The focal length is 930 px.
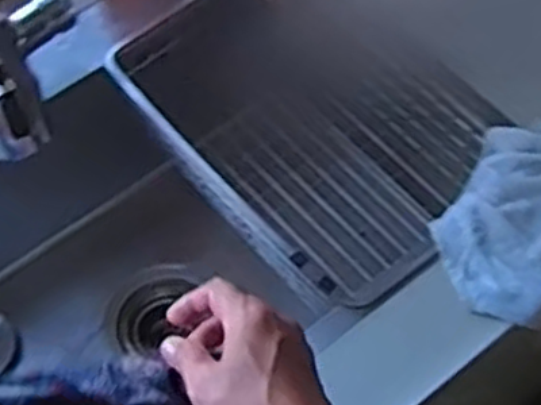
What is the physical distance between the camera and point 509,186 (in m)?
0.838

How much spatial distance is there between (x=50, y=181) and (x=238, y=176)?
0.198m

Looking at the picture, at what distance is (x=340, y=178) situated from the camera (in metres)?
0.998

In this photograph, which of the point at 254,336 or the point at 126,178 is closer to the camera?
the point at 254,336

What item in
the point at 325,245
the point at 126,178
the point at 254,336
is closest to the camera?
the point at 254,336

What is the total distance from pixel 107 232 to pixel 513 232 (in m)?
0.471

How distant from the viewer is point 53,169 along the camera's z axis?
0.968 metres

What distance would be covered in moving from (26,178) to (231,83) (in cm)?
26.1

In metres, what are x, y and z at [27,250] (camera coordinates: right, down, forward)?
(-0.272, 0.054, 1.046)

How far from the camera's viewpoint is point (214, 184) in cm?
90.5

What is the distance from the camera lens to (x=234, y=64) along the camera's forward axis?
106.0 cm

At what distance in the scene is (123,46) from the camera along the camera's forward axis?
948 mm

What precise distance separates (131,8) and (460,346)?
507 mm

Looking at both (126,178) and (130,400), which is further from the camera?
(126,178)

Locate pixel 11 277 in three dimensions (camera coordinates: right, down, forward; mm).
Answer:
(-290, 84, 1046)

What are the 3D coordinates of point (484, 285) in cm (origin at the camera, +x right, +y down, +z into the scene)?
(18.1, 7.1, 78.8)

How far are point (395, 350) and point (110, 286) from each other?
15.65 inches

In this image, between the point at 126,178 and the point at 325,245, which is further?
the point at 126,178

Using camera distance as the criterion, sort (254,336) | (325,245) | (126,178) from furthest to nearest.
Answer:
(126,178) > (325,245) > (254,336)

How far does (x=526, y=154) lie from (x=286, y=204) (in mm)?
266

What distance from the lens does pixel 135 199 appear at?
42.49 inches

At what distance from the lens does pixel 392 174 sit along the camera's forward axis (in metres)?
0.991

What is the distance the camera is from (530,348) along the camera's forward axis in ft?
4.622
